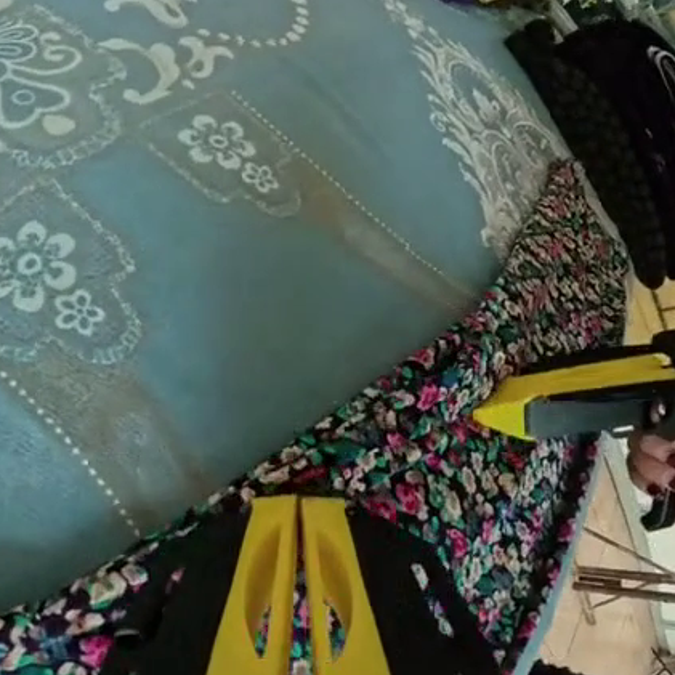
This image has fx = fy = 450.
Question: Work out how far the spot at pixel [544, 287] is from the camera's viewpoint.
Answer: Around 36.3 centimeters.

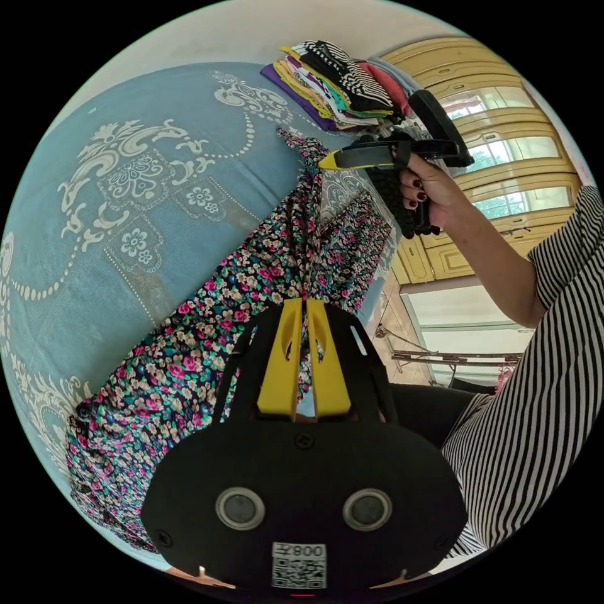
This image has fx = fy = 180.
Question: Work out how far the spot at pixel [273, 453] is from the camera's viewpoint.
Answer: Around 4.3 centimeters.

